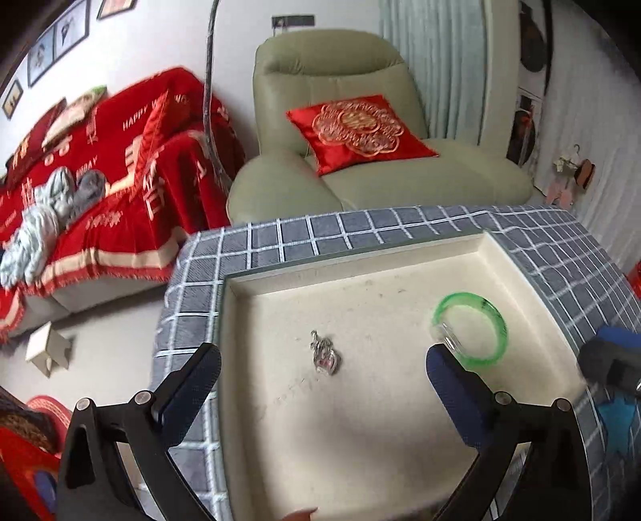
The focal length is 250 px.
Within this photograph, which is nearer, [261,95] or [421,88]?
[261,95]

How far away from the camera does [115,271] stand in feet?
2.143

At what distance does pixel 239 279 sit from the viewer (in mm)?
219

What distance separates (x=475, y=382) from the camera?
72mm

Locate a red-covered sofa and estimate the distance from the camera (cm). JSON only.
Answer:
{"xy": [123, 212], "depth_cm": 62.1}

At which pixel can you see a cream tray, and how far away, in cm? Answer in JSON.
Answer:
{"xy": [401, 441], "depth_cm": 13.6}

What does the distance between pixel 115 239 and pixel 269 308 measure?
0.762 metres

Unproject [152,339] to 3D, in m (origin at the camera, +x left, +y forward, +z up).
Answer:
(0.722, 0.834, -0.273)

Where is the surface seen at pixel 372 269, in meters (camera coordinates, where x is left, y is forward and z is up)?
(-0.049, 0.244, 0.005)

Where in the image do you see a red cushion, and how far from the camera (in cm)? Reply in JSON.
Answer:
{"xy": [361, 132], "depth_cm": 69.3}

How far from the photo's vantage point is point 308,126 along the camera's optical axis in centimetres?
75.1

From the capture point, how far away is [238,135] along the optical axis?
1220 mm

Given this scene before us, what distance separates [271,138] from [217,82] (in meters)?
0.655

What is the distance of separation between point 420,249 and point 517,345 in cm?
14.1

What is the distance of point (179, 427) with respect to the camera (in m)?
0.063

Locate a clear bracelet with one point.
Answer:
(451, 340)

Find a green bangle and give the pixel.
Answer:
(501, 320)

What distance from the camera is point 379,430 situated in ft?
0.471

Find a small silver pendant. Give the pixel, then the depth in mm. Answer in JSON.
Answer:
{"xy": [327, 354], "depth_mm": 186}

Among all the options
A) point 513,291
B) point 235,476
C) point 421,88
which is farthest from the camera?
point 421,88

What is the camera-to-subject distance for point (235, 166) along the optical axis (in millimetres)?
1079

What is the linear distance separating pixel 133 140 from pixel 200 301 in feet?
4.075

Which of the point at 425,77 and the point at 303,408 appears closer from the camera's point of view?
the point at 303,408
